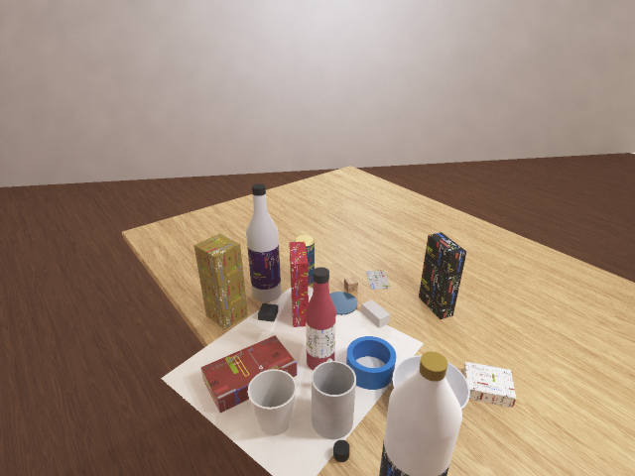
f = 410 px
Between the box @ (442,275) and the bottle @ (422,422), which is further from where the shot was taken? Reply in plain English.
Between the bottle @ (422,422) and the box @ (442,275), the more distant from the lens is the box.
Identify the one closer to the camera: pixel (437,402) or the block @ (268,312). Reply in plain English.
Of pixel (437,402) and the block @ (268,312), nearest the camera position is pixel (437,402).
Would you say pixel (391,463) is behind pixel (228,378), depth-wise, from the camera's view? Yes or no?
no
how much further back is pixel (426,342) compared to pixel (430,359)
Report lengths in m. Reply in plain English.
The range offset of pixel (426,342) beyond pixel (430,359) is 0.455 metres.
Depth estimate for pixel (576,338), please. Report lengths in m. Reply in plain English.
Relative to the camera, pixel (576,338) sits at a depth of 0.938 metres.
Measure the bottle @ (422,422) to the box @ (442,275), straight line. Report lengths in m. Reply in plain English.
The 3D distance between the bottle @ (422,422) and the box @ (442,275) comes to 0.522 metres.
Estimate depth: pixel (349,356). Report lengths in m. Reply in plain English.
The range from the camera to pixel (349,356) is 0.824 metres.
